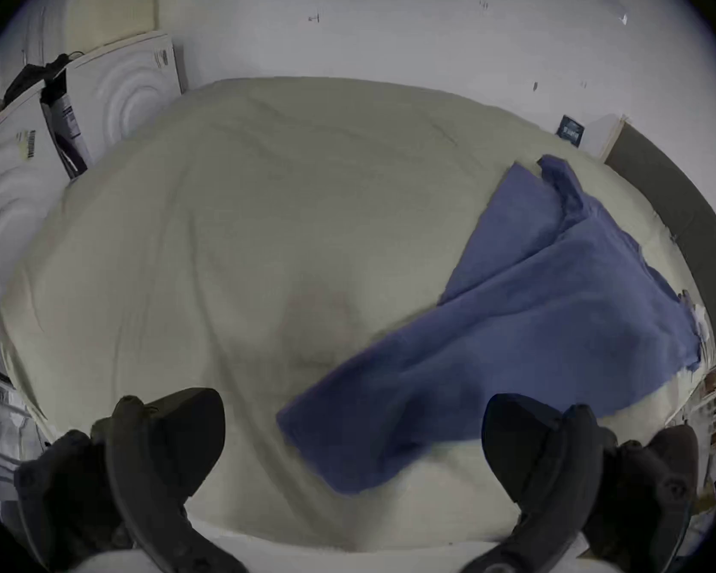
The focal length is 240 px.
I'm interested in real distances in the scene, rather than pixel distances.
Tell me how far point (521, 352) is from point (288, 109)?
526 millimetres

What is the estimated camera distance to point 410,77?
0.73m

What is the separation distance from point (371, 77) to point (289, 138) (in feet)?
2.59

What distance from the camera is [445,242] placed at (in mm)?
204

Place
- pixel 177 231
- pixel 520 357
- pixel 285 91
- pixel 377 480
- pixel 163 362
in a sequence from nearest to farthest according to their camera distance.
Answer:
pixel 377 480, pixel 163 362, pixel 520 357, pixel 177 231, pixel 285 91

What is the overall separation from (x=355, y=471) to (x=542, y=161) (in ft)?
1.66

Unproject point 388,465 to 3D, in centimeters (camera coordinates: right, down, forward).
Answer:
(1.6, 9.7, 10.8)

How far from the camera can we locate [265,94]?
1.524ft

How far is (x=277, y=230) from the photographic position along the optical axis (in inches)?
7.70

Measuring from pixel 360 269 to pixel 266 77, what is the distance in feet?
3.41

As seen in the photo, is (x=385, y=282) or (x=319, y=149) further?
(x=319, y=149)

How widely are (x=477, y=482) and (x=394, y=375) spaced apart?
0.296 feet

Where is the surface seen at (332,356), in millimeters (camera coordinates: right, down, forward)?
(-15, 42, 143)

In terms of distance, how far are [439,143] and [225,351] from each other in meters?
0.40

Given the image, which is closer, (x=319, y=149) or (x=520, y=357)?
(x=520, y=357)

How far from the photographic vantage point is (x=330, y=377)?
131 mm

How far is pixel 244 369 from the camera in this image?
0.433ft

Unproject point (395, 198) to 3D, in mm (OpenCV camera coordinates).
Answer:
(37, -88, 231)

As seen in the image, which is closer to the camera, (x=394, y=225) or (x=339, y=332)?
(x=339, y=332)

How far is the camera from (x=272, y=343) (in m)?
0.14

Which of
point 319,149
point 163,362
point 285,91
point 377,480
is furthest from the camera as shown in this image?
point 285,91

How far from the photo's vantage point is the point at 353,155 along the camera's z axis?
0.901ft

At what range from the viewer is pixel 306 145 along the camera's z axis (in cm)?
28.4
